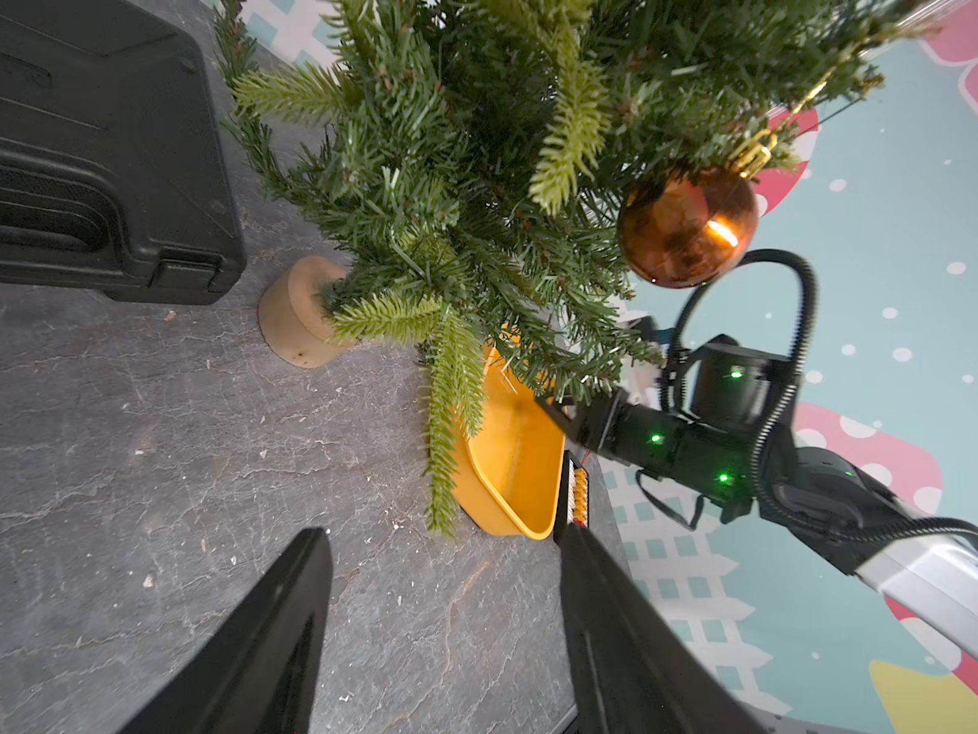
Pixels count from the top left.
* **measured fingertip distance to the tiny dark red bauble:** 0.14 m
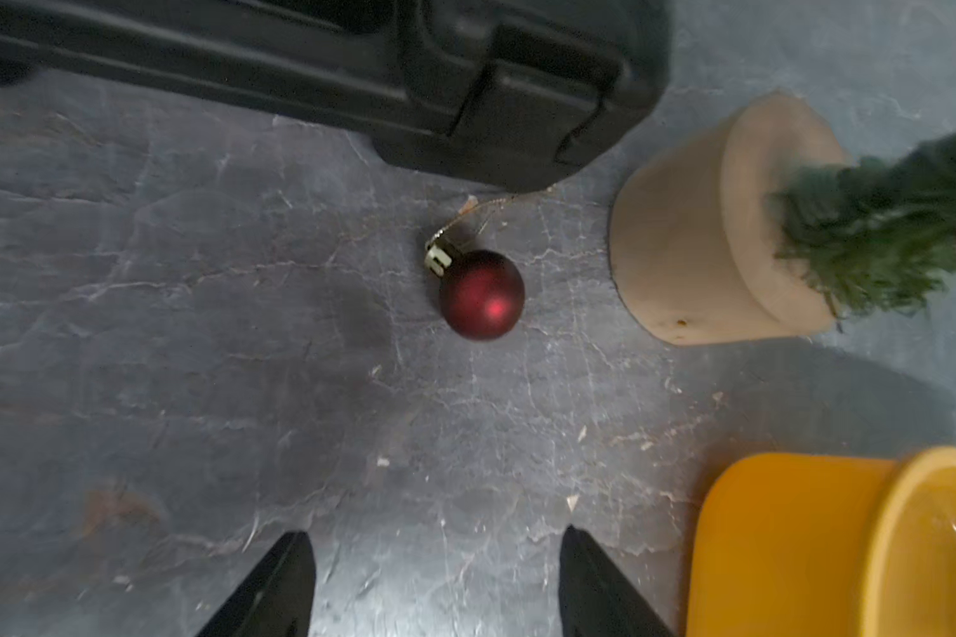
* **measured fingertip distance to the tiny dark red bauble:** 0.08 m
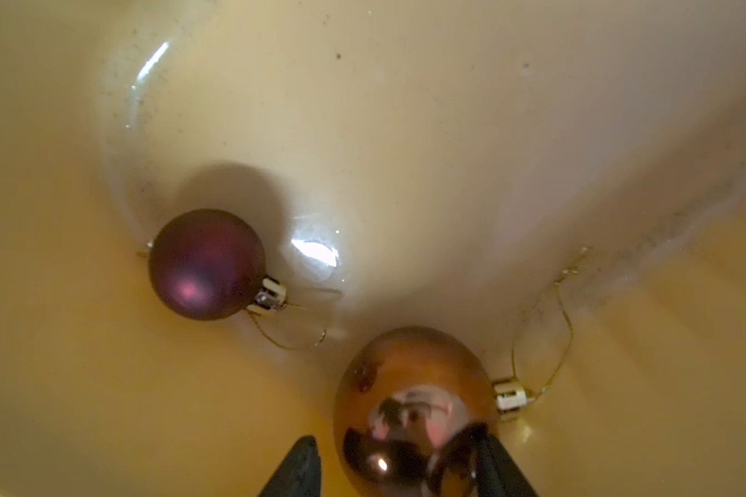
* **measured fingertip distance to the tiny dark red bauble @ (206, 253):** 0.08 m
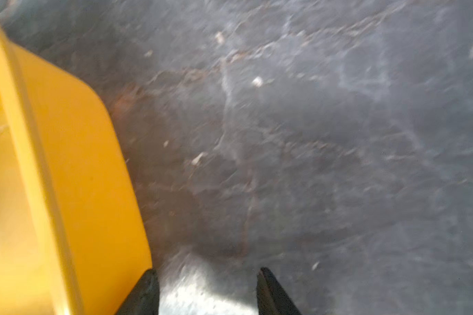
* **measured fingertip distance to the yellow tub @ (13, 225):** 0.14 m
